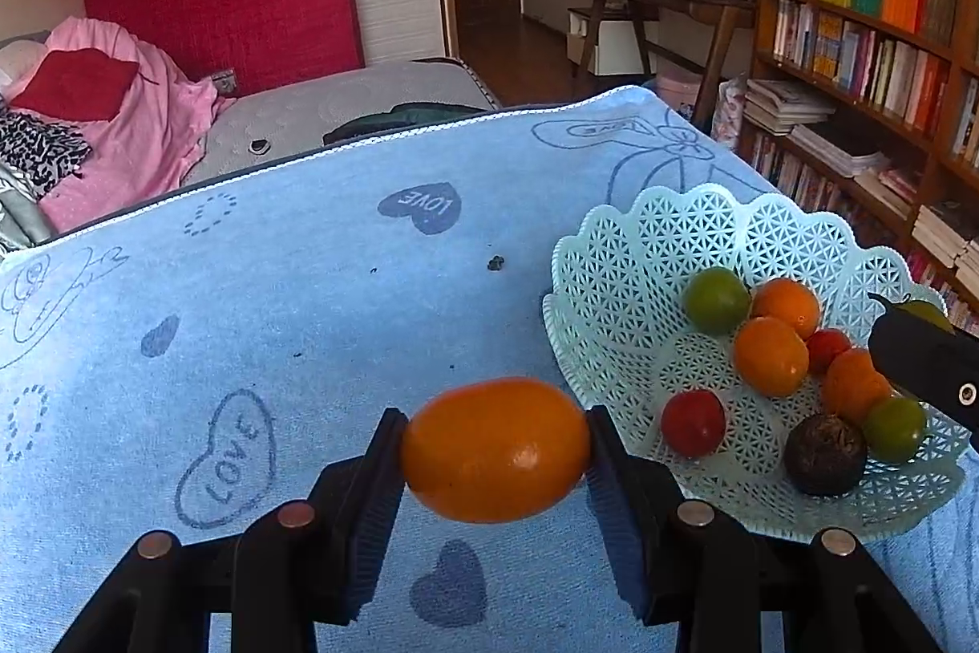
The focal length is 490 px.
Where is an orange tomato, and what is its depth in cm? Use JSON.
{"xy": [498, 450], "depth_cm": 10.0}
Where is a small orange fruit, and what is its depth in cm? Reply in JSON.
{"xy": [770, 356], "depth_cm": 20.0}
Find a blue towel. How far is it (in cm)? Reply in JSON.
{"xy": [252, 319], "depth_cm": 28.6}
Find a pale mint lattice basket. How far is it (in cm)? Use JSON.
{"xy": [627, 348], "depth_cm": 23.5}
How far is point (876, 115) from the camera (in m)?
1.003
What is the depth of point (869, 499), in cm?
14.2
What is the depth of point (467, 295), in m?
0.292
